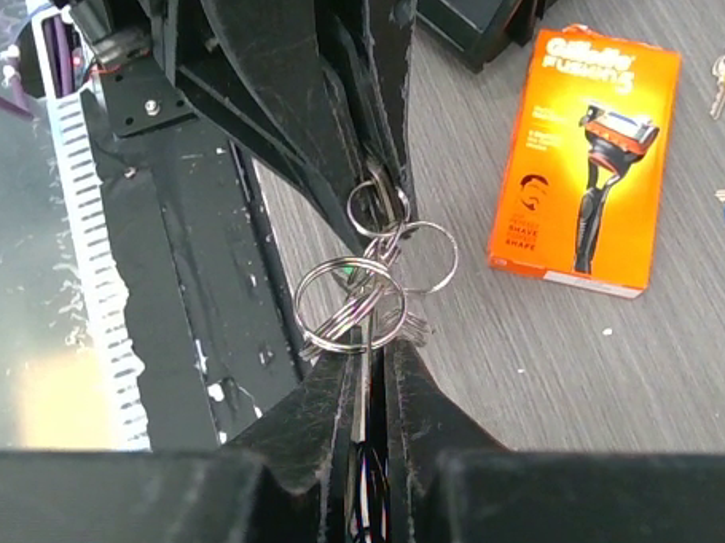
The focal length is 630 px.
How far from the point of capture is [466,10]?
1.549ft

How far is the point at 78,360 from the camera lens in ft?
1.412

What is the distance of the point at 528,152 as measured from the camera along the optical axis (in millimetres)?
412

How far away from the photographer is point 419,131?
451 mm

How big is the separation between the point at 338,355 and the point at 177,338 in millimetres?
326

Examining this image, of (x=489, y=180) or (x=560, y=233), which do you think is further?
(x=489, y=180)

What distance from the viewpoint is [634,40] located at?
45.2 cm

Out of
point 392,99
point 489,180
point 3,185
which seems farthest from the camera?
point 3,185

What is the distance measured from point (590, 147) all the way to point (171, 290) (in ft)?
0.987

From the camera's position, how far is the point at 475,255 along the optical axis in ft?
1.381

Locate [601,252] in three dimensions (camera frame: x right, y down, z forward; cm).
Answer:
(15.2, -1.2, 39.0)

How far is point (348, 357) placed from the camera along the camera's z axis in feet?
0.409

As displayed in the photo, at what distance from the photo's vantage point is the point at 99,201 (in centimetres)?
46.2

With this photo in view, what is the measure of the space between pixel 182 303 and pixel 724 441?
0.360 meters

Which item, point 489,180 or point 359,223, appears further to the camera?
point 489,180

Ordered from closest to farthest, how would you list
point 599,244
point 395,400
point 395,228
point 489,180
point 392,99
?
point 395,400 < point 392,99 < point 395,228 < point 599,244 < point 489,180

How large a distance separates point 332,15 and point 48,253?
382mm

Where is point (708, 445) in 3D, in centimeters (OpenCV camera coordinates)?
(21.2, 10.6, 37.1)

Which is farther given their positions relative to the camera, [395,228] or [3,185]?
[3,185]

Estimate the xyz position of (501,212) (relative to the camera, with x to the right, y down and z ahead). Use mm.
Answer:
(90, -38, 404)

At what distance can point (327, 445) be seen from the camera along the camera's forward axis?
0.082 m

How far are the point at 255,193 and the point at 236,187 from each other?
0.014 meters

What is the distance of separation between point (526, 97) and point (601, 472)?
42.3cm
